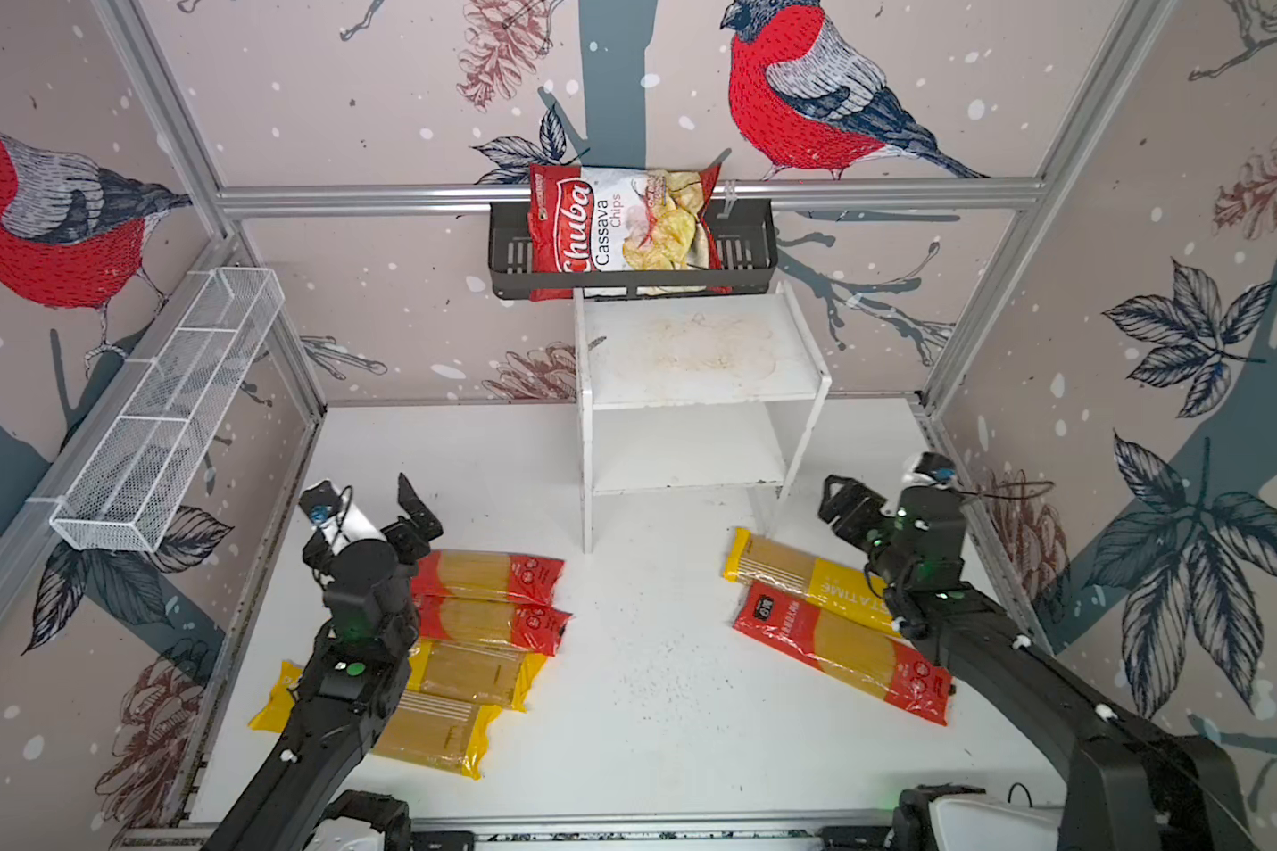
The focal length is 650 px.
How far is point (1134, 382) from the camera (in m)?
0.796
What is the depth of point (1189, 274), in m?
0.721
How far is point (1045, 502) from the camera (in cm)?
97.2
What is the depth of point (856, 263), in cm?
107.4
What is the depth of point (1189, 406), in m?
0.725
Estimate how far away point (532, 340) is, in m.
1.180
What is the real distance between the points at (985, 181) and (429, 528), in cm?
92.6
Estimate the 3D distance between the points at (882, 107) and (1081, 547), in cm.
66.9
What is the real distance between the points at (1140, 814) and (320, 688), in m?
0.611
